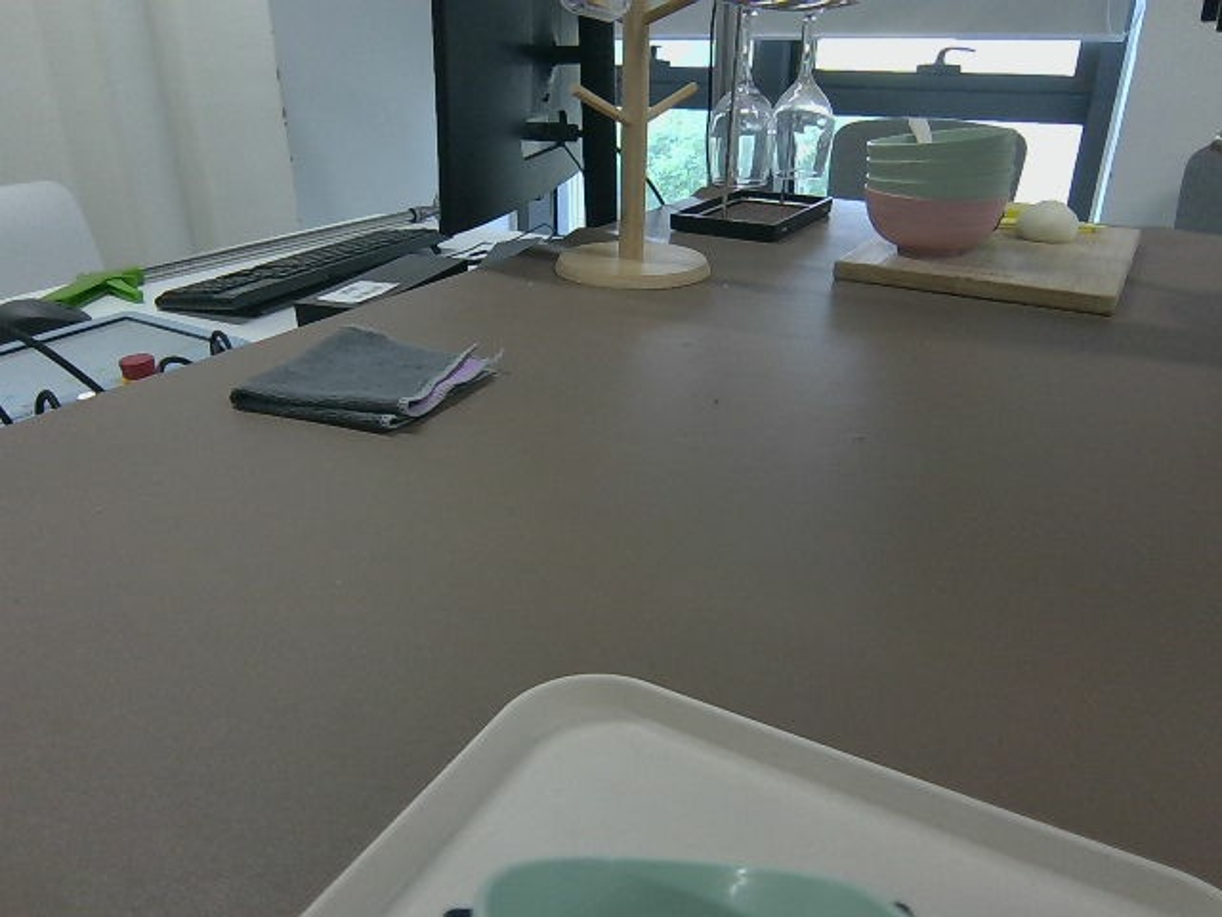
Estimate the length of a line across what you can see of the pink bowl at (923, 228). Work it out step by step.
Real size ≈ 11.1 cm
Edges: (871, 220), (993, 229)
Size in the image = √((993 - 871)² + (229 - 220)²) = 122 px
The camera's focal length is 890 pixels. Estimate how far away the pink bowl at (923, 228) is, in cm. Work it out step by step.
Depth = focal length · real size / size in the image = 890 · 11.1 / 122 = 81.0 cm
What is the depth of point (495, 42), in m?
0.885
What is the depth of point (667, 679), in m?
0.317
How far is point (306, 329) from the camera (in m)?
0.687
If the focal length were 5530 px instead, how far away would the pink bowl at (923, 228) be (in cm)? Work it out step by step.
Depth = focal length · real size / size in the image = 5530 · 11.1 / 122 = 503.1 cm
